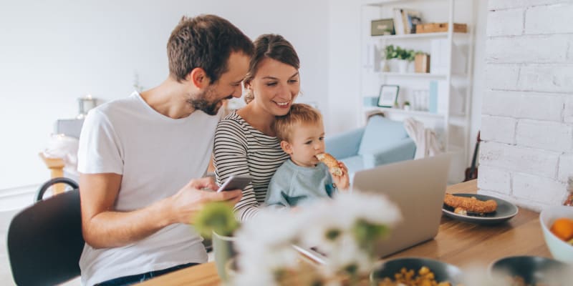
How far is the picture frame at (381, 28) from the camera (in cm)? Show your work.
Edges: (370, 27), (395, 27)
Real span: about 26.9 cm
Apparent span = 395 - 370 = 25 px
Focal length: about 440 px
Distance from the camera = focal length * real span / apparent span = 440 * 26.9 / 25 = 473.4 cm
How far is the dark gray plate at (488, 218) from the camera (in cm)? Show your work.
Edges: (443, 204), (517, 213)
Real span: about 20.5 cm
Apparent span = sqrt((517 - 443)^2 + (213 - 204)^2) = 75 px
Distance from the camera = focal length * real span / apparent span = 440 * 20.5 / 75 = 120.3 cm
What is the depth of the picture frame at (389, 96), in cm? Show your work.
Edges: (388, 84), (388, 107)
Real span: about 27.2 cm
Apparent span = 107 - 84 = 23 px
Distance from the camera = focal length * real span / apparent span = 440 * 27.2 / 23 = 520.3 cm
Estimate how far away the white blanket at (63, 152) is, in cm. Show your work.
Edges: (63, 134), (63, 170)
Real span: about 28.5 cm
Apparent span = 170 - 134 = 36 px
Distance from the camera = focal length * real span / apparent span = 440 * 28.5 / 36 = 348.3 cm
